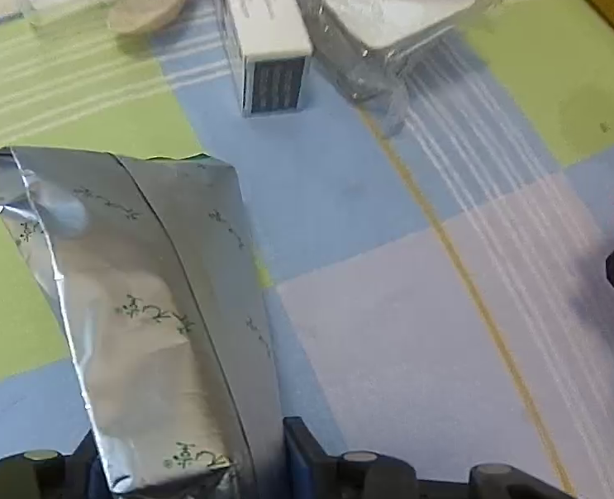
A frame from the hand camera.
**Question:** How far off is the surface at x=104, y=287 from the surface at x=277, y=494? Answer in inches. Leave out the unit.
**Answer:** 2.3

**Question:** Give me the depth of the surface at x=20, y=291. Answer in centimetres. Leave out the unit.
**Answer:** 20.1

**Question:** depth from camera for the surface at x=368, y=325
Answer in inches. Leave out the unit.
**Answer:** 8.5

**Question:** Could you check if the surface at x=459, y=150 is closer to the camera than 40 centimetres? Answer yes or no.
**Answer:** Yes

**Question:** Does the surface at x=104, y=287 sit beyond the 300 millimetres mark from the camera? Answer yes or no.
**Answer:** No

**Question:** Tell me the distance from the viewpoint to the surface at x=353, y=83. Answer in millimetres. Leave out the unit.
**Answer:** 247

